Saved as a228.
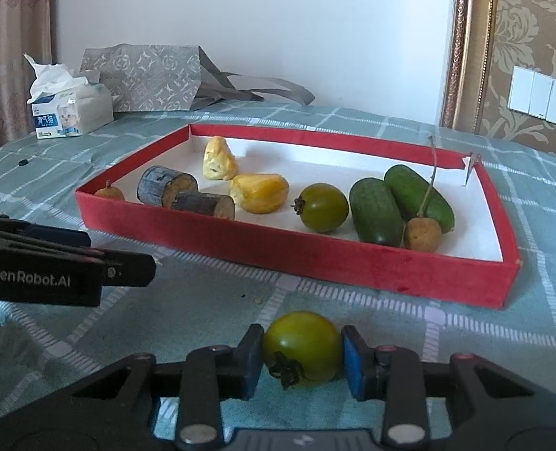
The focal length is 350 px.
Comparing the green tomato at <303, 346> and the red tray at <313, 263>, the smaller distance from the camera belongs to the green tomato.
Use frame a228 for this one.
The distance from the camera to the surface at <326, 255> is 8in.
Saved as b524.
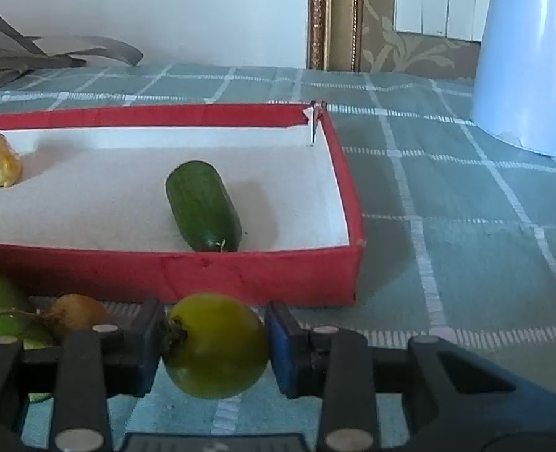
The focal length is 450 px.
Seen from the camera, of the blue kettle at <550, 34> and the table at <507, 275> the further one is the blue kettle.
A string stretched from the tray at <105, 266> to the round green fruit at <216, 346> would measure 4in.
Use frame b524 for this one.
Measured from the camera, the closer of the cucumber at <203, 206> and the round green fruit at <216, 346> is the round green fruit.
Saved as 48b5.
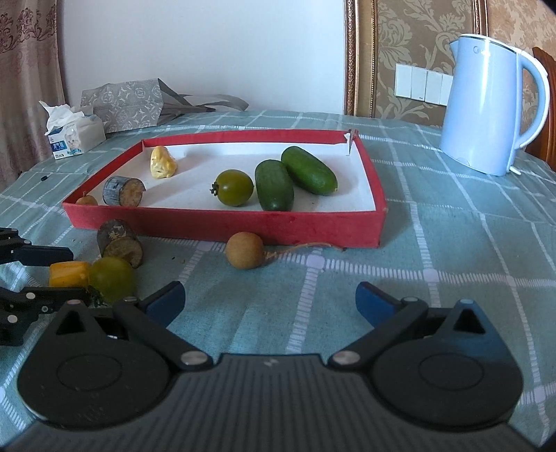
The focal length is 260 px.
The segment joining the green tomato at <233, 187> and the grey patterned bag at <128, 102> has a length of 20in.
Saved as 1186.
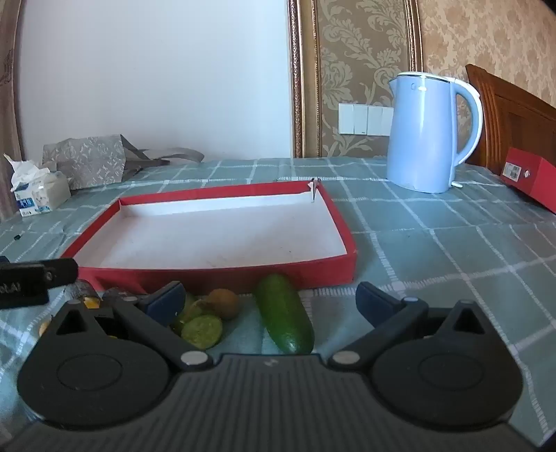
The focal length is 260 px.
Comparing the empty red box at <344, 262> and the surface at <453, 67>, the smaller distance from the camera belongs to the empty red box at <344, 262>.
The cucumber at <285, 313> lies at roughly 7in from the camera.
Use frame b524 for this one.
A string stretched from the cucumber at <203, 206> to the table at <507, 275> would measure 7in.
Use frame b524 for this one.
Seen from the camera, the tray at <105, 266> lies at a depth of 8in.
